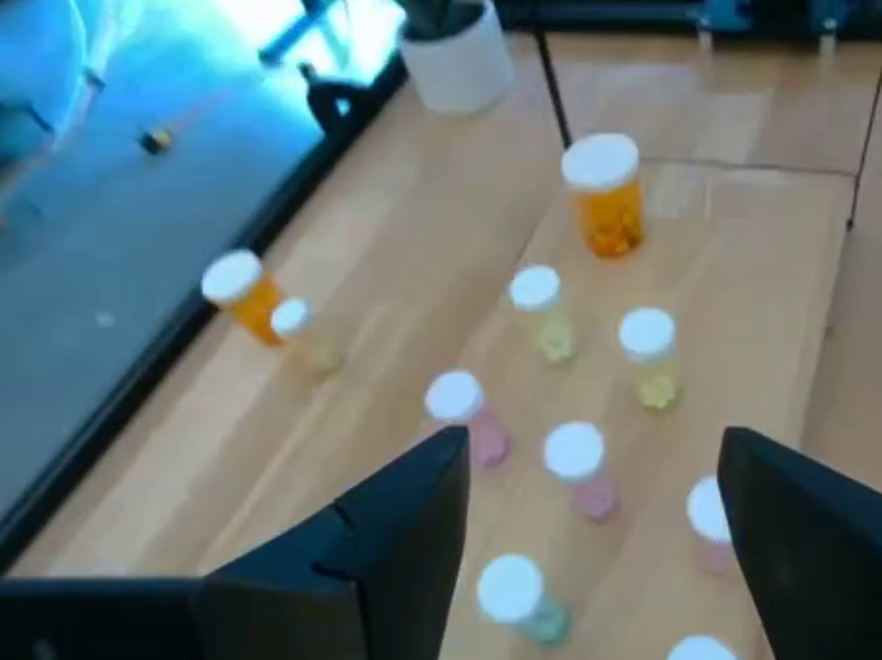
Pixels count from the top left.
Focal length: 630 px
### In this image, which is closer: the white cap @ x=600, y=156 or the white-capped greenish medicine bottle @ x=518, y=604?
The white-capped greenish medicine bottle

### how far between the pink bottle @ x=454, y=396 and the white-capped greenish medicine bottle @ x=518, y=604
10 cm

### Would you say the white cap @ x=600, y=156 is wider than 2.6 cm? Write 1 for yes and 0 for no.
1

